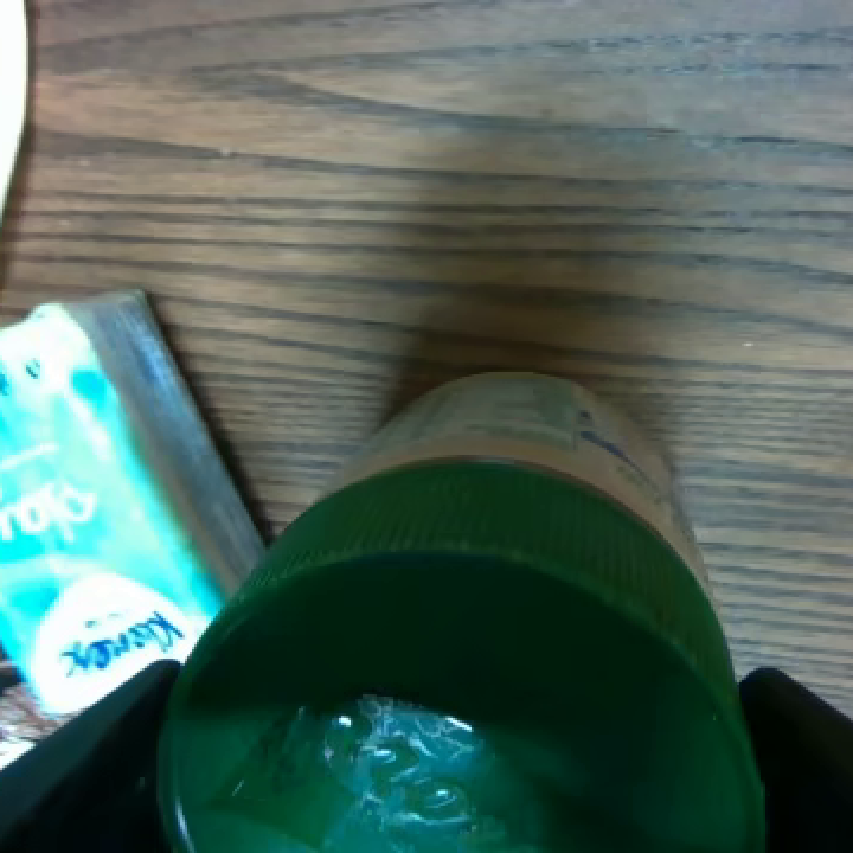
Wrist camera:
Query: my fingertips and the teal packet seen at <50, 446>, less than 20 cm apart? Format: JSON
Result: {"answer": true}
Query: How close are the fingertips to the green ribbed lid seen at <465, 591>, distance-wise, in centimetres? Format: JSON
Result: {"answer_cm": 2.9}
